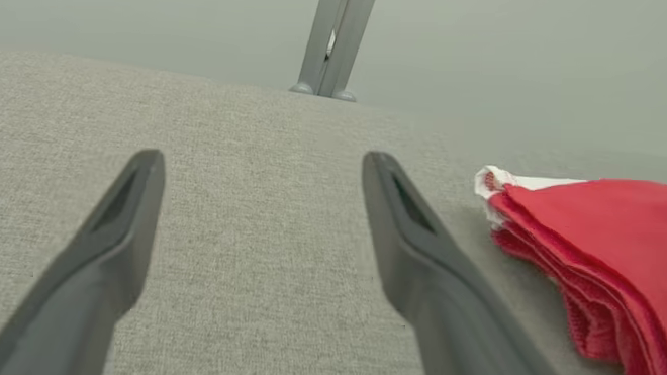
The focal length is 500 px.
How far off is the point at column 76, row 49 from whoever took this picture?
66.4 cm.
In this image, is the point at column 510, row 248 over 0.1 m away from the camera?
Yes.
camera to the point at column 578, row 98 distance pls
86.9 cm.
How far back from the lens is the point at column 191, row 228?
25.3 cm.
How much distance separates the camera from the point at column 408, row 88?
80.4 cm.
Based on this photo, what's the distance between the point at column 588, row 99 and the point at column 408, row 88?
30.2 cm.
